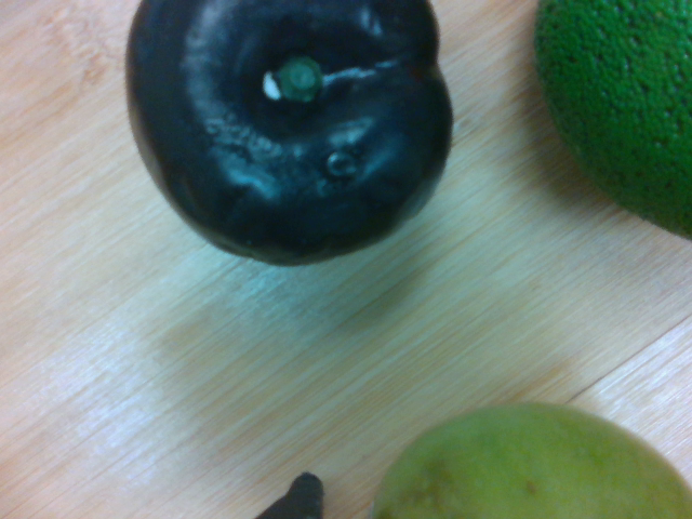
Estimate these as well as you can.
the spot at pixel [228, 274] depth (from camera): 15.9 cm
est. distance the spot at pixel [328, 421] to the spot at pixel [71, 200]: 8.1 cm
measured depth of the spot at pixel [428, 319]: 16.2 cm
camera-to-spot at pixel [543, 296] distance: 16.4 cm
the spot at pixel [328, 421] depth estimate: 16.1 cm
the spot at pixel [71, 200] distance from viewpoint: 15.5 cm
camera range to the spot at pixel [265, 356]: 16.0 cm
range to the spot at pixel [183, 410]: 15.8 cm
